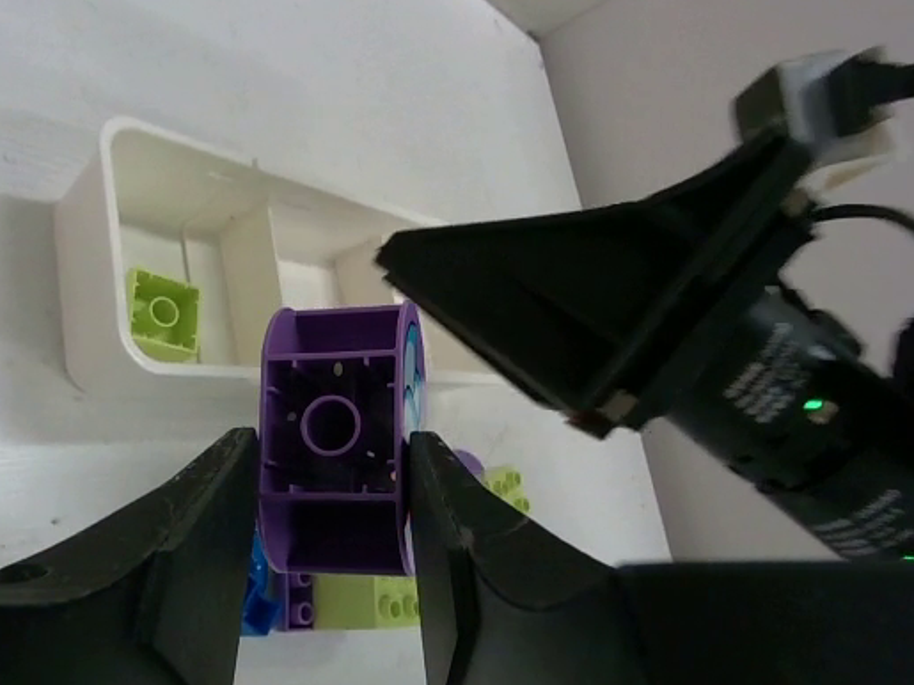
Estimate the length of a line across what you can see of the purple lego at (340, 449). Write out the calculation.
True size ≈ 5.9 cm
Endpoints: (338, 571), (344, 309)
Size in the image = √((344 - 338)² + (571 - 309)²) = 262 px
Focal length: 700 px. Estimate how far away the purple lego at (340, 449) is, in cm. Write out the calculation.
Distance = focal length × true size / size in the image = 700 × 5.9 / 262 = 15.8 cm
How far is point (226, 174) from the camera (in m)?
0.300
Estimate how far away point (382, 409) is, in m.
0.149
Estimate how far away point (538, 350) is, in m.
0.216
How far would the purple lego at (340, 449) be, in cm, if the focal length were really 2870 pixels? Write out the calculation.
Distance = focal length × true size / size in the image = 2870 × 5.9 / 262 = 64.6 cm
